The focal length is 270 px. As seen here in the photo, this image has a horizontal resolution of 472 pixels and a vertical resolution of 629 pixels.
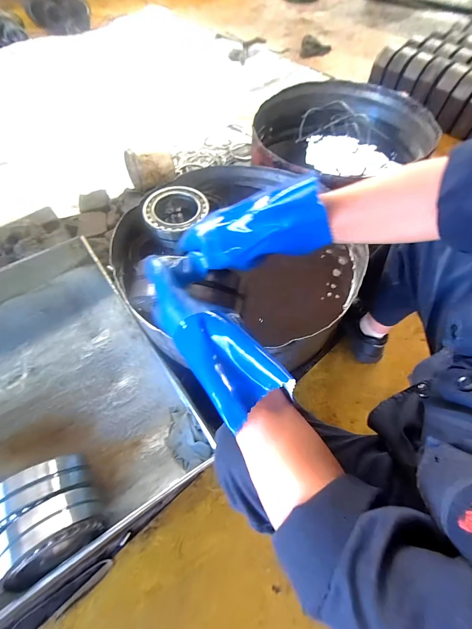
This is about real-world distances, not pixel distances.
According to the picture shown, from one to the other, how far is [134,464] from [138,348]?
0.278 meters

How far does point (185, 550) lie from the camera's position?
62.2cm

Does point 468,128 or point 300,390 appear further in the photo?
point 468,128

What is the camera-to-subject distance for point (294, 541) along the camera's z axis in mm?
218

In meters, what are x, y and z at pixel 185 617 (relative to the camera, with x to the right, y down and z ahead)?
(-0.106, 0.642, 0.575)

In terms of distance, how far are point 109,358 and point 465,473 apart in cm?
73.3

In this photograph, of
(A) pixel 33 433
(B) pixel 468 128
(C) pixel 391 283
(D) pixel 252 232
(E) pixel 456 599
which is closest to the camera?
(E) pixel 456 599

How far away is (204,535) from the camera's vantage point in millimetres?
644

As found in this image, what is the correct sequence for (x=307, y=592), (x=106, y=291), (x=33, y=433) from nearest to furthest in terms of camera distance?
1. (x=307, y=592)
2. (x=33, y=433)
3. (x=106, y=291)

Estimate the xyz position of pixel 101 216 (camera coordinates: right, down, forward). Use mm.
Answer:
(-561, -408, 1129)

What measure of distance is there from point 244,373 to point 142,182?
1.175 m

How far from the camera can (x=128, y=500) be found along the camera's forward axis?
56.9 cm

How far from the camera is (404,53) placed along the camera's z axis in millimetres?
1313

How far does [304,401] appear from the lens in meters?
0.780

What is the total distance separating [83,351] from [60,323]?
0.371ft

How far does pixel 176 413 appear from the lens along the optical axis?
64.8cm

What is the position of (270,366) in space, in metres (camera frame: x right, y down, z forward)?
(0.033, 0.049, 0.256)

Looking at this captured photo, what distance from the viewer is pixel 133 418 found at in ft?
2.144

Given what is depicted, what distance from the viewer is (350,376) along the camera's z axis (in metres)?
0.822

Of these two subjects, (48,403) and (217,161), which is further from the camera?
(217,161)

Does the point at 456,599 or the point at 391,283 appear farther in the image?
the point at 391,283

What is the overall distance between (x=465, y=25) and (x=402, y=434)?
7.417ft

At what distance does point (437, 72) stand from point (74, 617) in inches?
91.20
